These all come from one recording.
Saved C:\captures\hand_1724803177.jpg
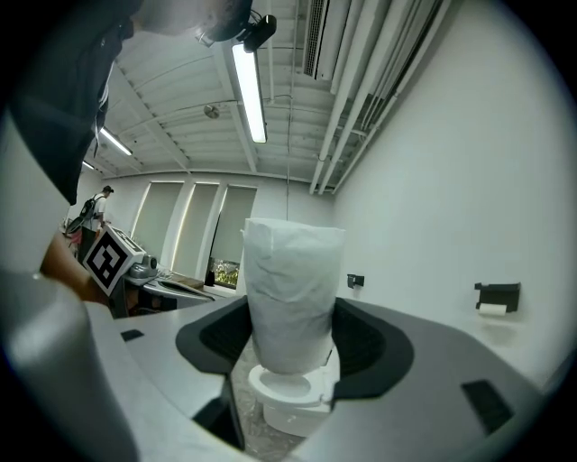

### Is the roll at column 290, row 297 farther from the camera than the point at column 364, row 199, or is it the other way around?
The point at column 364, row 199

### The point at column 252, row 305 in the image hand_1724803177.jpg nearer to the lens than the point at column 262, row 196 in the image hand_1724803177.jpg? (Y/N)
Y

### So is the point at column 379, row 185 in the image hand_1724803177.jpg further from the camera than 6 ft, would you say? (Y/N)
N

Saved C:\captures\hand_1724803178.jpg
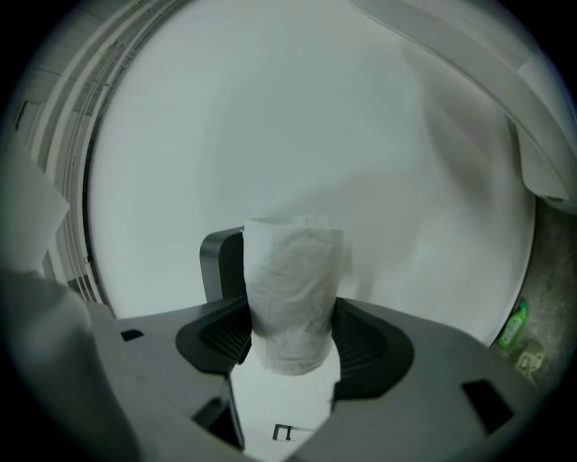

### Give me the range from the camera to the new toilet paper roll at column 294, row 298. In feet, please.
0.2 ft

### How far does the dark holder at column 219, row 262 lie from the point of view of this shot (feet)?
0.3 ft

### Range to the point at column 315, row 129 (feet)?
0.5 ft

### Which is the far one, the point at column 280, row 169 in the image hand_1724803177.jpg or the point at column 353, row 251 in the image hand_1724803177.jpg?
The point at column 280, row 169 in the image hand_1724803177.jpg

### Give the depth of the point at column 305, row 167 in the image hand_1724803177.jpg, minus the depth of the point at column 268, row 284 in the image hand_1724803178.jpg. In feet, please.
7.8 ft

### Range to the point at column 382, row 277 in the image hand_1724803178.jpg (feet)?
0.6 ft

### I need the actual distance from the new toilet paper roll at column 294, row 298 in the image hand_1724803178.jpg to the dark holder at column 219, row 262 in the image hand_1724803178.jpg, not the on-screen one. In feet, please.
0.2 ft

